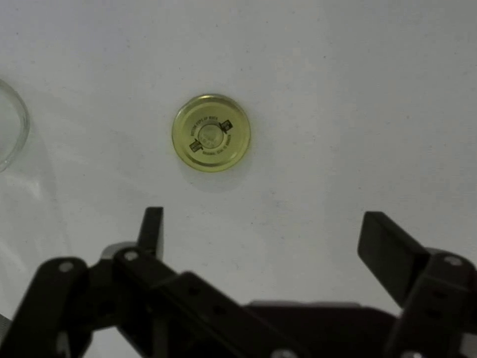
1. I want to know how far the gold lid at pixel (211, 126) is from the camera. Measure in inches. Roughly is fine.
12 in.
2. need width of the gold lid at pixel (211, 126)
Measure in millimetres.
64 mm.
